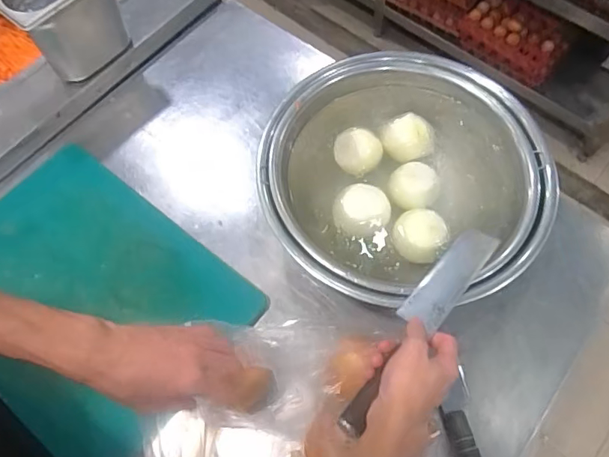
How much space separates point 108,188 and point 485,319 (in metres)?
0.56

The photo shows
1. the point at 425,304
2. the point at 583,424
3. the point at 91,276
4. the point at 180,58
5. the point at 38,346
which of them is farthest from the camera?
the point at 583,424

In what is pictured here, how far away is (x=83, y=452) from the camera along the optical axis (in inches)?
23.21

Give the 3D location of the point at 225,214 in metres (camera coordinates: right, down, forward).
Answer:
(-0.115, -0.020, 0.723)

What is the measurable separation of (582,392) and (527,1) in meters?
1.13

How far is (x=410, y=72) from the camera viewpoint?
71.7cm

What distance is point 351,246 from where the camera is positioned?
0.63m

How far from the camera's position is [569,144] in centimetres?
164.5

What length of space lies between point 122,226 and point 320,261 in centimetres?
28.8

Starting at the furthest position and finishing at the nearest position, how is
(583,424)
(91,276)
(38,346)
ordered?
(583,424)
(91,276)
(38,346)

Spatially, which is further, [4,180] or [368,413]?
[4,180]

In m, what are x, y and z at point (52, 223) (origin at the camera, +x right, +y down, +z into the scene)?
(-0.349, -0.007, 0.691)

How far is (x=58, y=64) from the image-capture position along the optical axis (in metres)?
0.75

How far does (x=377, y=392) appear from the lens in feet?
1.61

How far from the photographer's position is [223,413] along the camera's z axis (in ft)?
1.75

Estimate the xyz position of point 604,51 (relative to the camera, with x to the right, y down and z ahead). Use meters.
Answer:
(0.899, -0.531, 1.498)

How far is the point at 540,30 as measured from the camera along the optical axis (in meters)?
1.51

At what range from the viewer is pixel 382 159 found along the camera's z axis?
708 mm

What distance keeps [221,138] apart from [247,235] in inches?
6.86

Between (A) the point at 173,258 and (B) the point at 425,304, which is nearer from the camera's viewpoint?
(B) the point at 425,304

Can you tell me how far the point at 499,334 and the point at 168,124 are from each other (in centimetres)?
58.2

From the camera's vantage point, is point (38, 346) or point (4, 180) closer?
point (38, 346)

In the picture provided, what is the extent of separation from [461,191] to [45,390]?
0.57 meters
